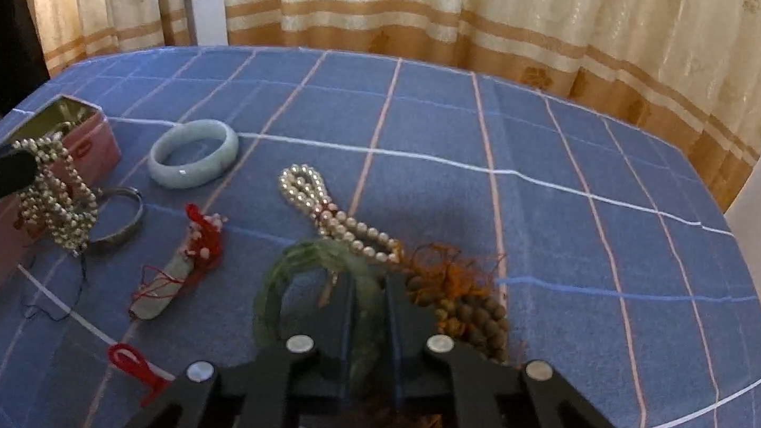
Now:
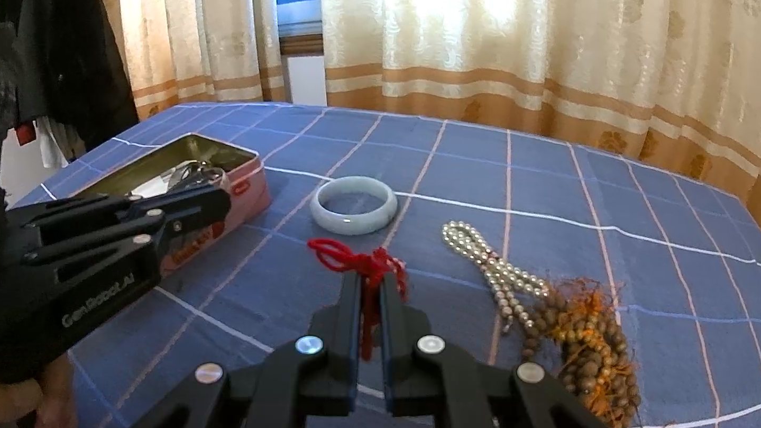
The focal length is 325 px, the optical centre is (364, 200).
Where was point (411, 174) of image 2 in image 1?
[268, 112]
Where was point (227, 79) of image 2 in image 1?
[128, 28]
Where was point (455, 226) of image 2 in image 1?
[296, 171]
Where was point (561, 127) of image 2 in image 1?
[477, 61]
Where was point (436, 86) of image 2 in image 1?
[339, 18]
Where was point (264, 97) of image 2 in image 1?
[166, 43]
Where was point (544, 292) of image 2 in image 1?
[392, 257]
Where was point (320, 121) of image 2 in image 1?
[195, 62]
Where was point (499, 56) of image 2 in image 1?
out of view
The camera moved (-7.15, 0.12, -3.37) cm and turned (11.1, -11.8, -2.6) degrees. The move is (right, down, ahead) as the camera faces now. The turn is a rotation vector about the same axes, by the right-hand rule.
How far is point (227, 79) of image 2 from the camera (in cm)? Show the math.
Match in image 1: (128, 28)
Lens distortion: too large to triangulate
Depth by eye: about 83.7 cm
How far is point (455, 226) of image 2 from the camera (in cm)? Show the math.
Match in image 1: (296, 171)
Lens distortion: small
Without the rotation = (296, 171) rotated by (-11.1, 11.8, 2.6) degrees = (364, 233)
Disparity in x = 364 - 455 = -91 px
Pixels from centre = 364 - 364 = 0 px
Depth = (focal length * move right - pixels from centre * move ahead) / disparity = (325 * (-7.15) - 0 * (-3.37)) / (-91) = (-2323.75 - 0) / (-91) = -2323.75 / (-91) = 25.5 cm
